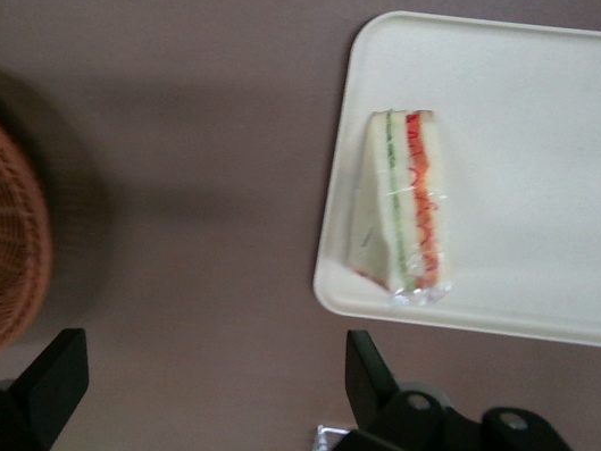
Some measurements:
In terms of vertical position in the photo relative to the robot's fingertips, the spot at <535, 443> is further down.
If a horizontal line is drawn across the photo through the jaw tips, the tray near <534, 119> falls above it.
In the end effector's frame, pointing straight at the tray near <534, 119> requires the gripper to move up.
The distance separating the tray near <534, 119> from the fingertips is 31.9 centimeters.
